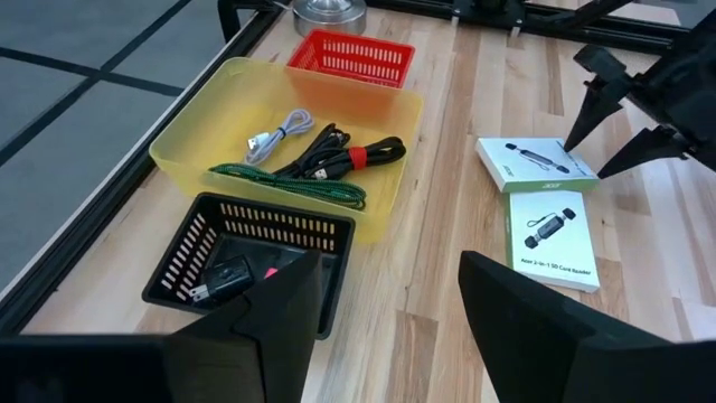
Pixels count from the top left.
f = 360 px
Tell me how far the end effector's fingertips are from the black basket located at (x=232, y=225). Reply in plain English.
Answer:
Right now, the black basket located at (x=232, y=225) is 290 mm from the gripper tips.
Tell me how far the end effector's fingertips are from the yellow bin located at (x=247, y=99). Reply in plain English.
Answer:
Right now, the yellow bin located at (x=247, y=99) is 443 mm from the gripper tips.
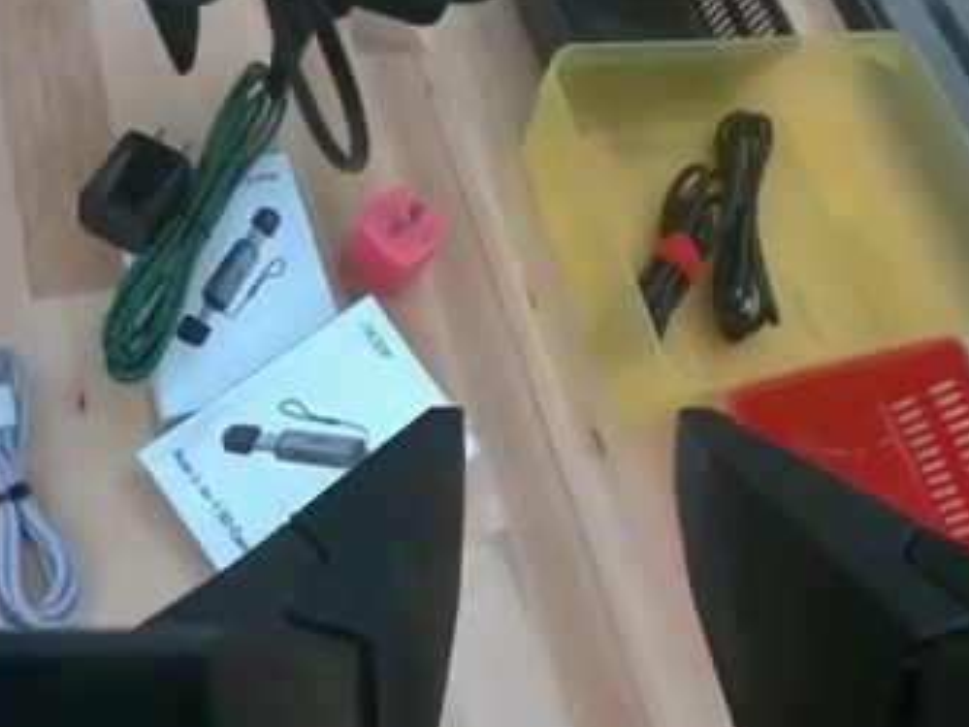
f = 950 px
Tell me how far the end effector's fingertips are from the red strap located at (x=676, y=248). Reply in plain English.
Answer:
Right now, the red strap located at (x=676, y=248) is 386 mm from the gripper tips.
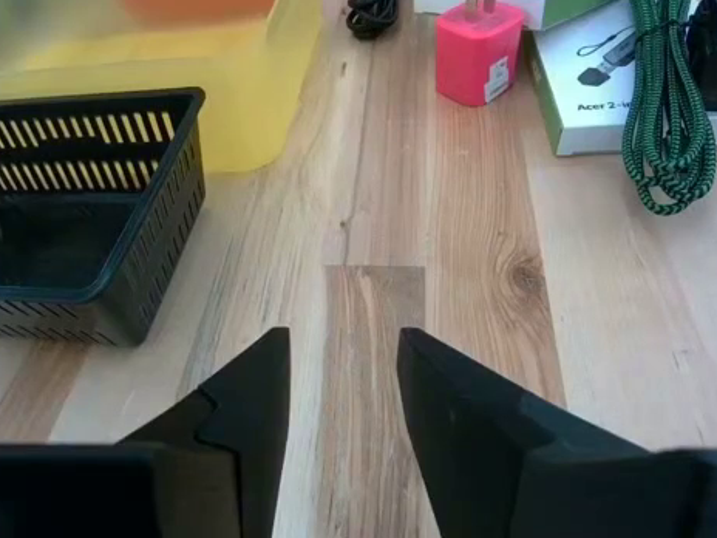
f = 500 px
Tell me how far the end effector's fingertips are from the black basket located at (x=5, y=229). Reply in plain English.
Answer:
Right now, the black basket located at (x=5, y=229) is 223 mm from the gripper tips.
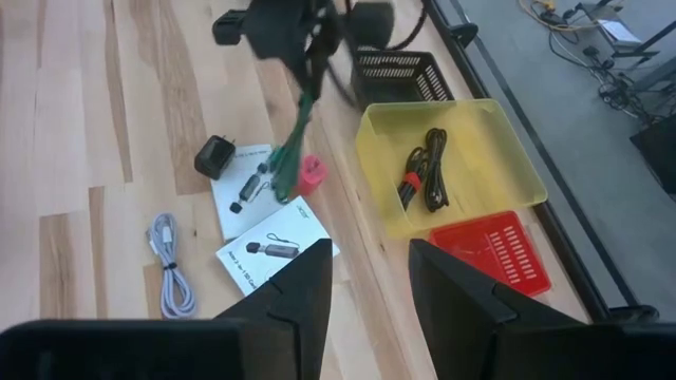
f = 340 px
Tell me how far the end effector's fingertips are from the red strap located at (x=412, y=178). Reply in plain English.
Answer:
Right now, the red strap located at (x=412, y=178) is 386 mm from the gripper tips.
